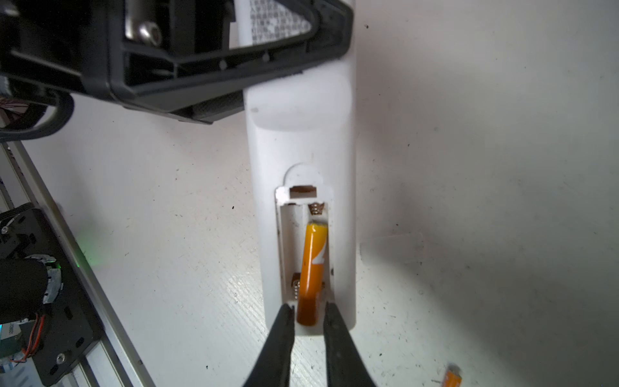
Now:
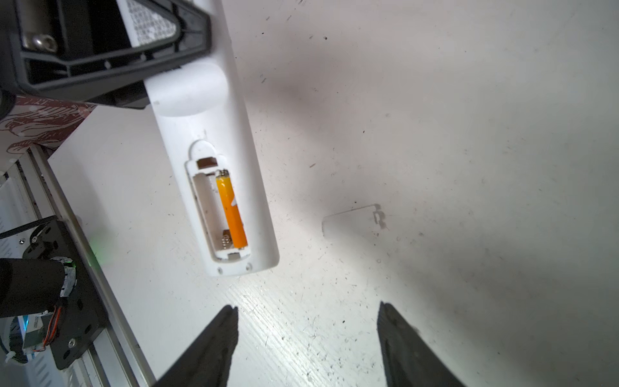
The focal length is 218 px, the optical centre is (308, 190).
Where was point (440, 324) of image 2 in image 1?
[483, 365]
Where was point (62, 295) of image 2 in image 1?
[45, 301]
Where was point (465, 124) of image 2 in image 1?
[520, 150]
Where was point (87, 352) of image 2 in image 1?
[79, 367]
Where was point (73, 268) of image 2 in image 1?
[57, 269]
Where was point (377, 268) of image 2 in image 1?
[418, 300]
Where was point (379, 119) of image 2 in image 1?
[426, 133]
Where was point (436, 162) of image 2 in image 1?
[487, 189]
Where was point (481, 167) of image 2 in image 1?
[535, 201]
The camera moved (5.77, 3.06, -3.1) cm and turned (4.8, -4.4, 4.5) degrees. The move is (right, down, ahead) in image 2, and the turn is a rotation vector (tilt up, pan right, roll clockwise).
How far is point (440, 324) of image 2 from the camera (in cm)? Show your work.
In image 1: (483, 365)
Lens distortion: small, but non-square pixels can throw off triangulation
Estimated depth ≈ 19.1 cm
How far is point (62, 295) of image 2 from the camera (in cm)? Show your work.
In image 1: (45, 301)
Lens distortion: small, but non-square pixels can throw off triangulation
Estimated depth ≈ 28.0 cm
